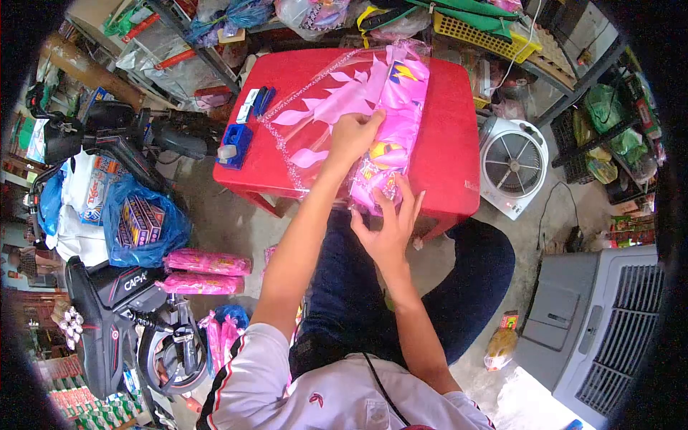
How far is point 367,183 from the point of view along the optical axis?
1.225 ft

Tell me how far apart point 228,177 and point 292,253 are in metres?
0.29

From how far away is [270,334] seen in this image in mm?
259

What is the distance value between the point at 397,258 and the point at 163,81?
1.57m

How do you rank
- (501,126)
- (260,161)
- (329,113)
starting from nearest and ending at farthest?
(329,113), (260,161), (501,126)

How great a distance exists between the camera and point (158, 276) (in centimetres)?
60.0

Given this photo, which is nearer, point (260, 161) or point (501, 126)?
point (260, 161)

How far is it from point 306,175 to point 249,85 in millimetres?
332

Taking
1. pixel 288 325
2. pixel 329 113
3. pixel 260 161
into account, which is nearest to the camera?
pixel 288 325

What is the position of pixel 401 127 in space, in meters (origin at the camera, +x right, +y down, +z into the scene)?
(0.119, -0.162, 0.368)

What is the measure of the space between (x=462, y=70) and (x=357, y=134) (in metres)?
0.41

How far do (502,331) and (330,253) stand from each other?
36.28 inches

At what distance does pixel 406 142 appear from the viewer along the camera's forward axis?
0.37 metres

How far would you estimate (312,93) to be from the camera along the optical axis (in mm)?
483

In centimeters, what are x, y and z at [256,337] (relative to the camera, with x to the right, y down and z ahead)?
(-10.5, 16.0, 24.4)

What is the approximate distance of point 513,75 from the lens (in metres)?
0.55

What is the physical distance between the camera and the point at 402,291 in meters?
0.37

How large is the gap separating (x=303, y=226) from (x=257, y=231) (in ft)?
2.27

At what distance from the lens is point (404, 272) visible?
38.5cm

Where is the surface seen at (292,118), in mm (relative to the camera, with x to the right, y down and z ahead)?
(-102, -225, 469)

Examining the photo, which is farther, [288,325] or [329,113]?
[329,113]

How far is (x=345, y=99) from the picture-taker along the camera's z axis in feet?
1.44
